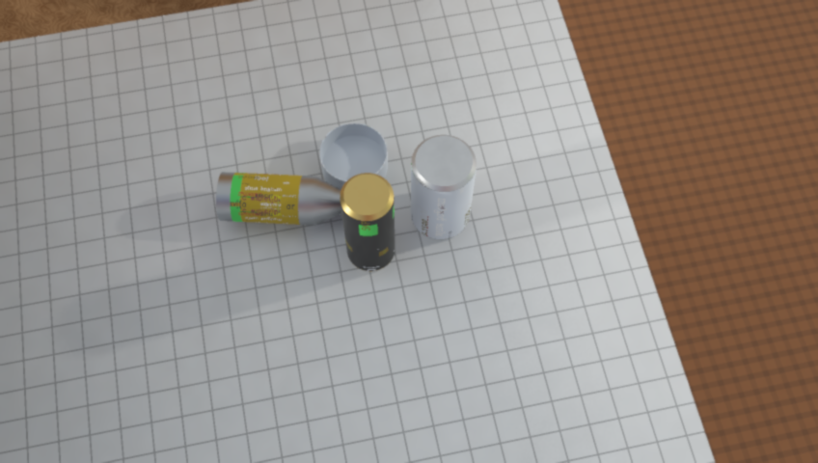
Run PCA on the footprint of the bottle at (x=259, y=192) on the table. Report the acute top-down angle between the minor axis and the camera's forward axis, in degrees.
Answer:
~3°.
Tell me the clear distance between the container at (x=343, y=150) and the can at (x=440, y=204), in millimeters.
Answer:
~44 mm.
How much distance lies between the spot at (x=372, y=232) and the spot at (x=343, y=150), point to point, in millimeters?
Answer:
~178 mm.
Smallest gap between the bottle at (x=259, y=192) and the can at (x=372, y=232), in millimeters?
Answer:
~8 mm.
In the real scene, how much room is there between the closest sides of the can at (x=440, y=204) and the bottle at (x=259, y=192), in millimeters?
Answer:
~60 mm.
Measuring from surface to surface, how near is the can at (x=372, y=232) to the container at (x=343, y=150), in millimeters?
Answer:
~43 mm.
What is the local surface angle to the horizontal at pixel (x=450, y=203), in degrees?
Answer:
~90°.
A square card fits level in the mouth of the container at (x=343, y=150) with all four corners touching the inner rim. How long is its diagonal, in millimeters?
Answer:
~73 mm.
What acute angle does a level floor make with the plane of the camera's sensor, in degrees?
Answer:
~25°.
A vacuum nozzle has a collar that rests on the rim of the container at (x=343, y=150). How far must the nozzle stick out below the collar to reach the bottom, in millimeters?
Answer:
~25 mm.
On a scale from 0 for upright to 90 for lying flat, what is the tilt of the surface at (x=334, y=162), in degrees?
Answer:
~90°.
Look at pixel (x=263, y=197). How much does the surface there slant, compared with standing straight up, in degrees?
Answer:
~66°.
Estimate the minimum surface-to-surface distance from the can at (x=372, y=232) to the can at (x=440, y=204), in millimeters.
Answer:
~29 mm.
